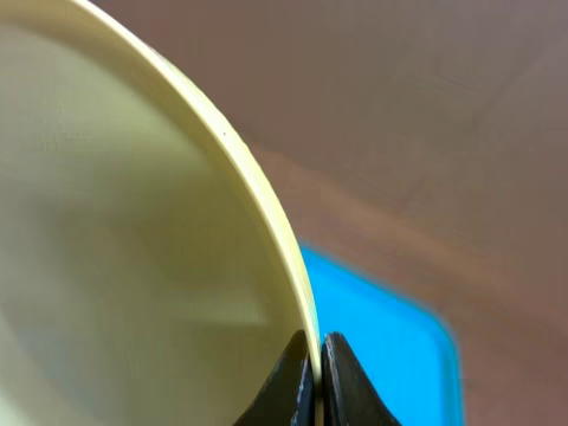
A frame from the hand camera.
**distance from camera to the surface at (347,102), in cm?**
Around 54.8 centimeters.

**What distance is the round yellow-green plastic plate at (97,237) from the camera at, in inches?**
Around 4.7 inches.

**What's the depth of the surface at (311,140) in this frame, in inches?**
Around 23.7 inches.

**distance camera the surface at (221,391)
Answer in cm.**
Around 11.5 centimeters.

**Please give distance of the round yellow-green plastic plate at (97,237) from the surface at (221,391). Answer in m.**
Around 0.058 meters.

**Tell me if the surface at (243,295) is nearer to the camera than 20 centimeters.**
Yes.

